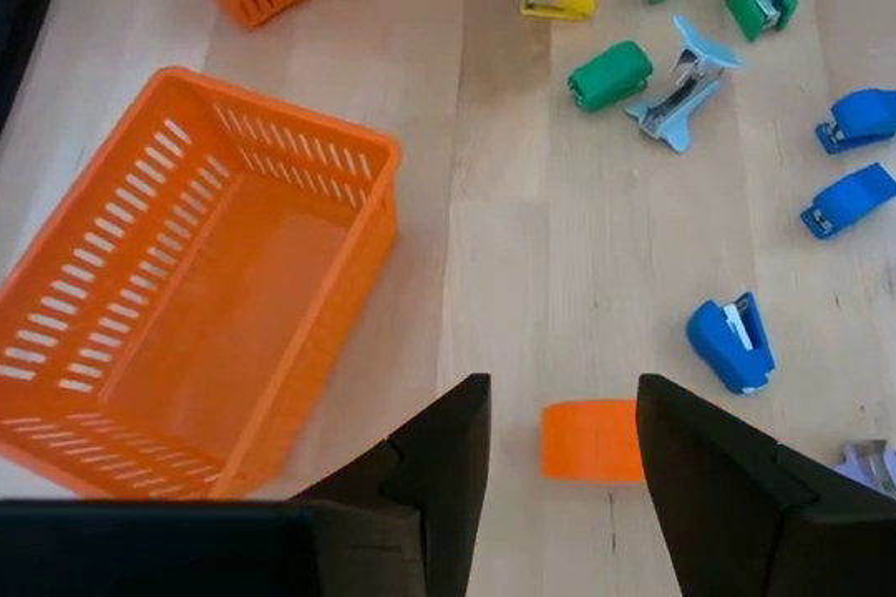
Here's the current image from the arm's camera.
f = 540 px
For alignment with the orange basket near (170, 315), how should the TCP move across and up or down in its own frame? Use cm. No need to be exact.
left 17, down 3
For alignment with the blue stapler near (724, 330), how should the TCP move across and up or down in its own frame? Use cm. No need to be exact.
right 7, down 3
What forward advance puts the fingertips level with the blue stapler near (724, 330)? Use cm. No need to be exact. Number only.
10
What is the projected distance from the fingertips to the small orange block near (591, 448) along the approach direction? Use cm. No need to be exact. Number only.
4
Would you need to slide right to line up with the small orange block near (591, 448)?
yes
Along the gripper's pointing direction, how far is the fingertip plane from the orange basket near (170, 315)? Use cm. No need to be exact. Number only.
13
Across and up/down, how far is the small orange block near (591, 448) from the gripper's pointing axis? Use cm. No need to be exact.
right 1, down 4
